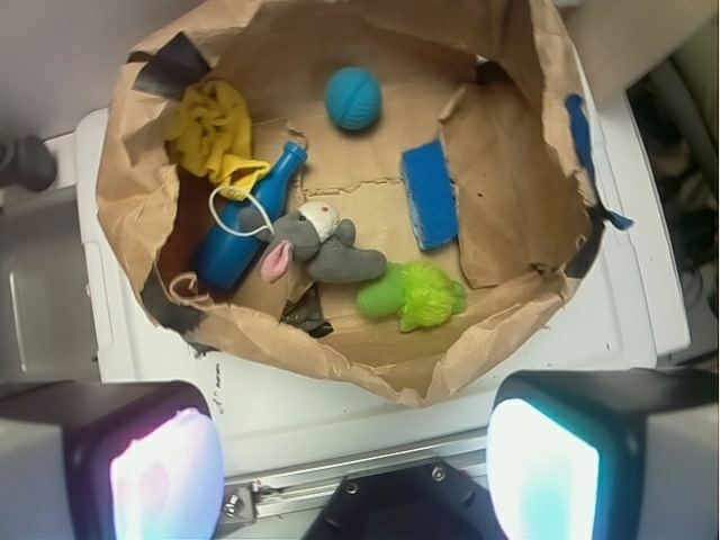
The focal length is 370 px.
**Question:** If a sideways scanning beam hits the blue sponge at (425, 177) after the grey plush mouse, is it travelling toward the right or left?
[a] left
[b] right
**Answer:** [b] right

**Question:** For a viewer looking at a mirror reflection of this photo, which item sits on the left-hand side, the grey plush mouse or the blue sponge?
[a] the blue sponge
[b] the grey plush mouse
**Answer:** [a] the blue sponge

